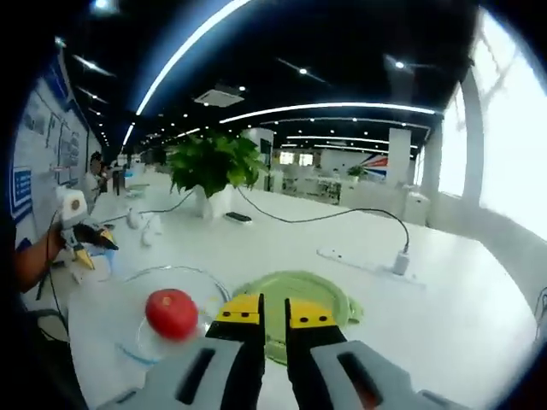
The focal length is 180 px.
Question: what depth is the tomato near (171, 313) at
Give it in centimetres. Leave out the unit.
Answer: 15.4

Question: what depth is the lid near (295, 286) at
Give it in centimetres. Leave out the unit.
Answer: 30.1

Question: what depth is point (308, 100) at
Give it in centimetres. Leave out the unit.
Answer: 373.5

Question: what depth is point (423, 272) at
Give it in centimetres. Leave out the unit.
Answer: 35.2

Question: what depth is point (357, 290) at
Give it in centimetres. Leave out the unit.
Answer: 30.7

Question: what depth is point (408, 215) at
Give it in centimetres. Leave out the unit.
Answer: 245.6

